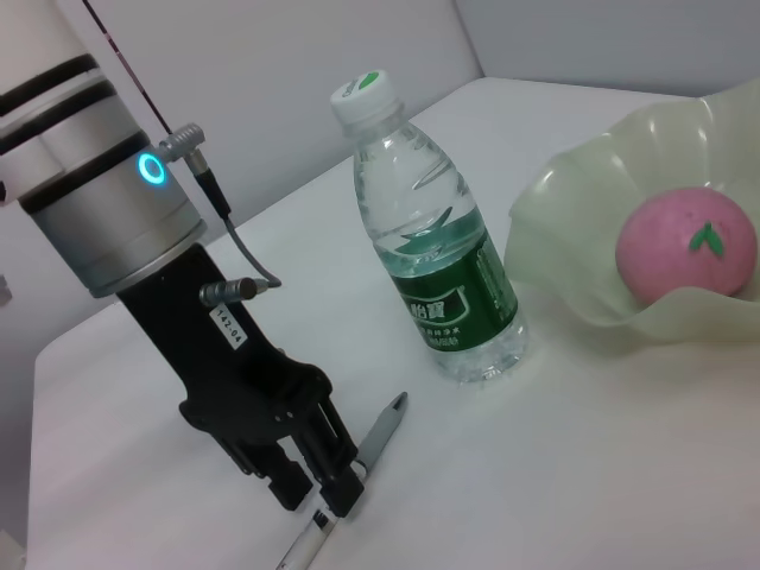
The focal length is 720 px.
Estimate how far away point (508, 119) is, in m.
0.731
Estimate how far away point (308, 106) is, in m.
0.842
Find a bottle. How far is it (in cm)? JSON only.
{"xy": [434, 255], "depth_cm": 36.9}
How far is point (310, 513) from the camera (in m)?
0.387
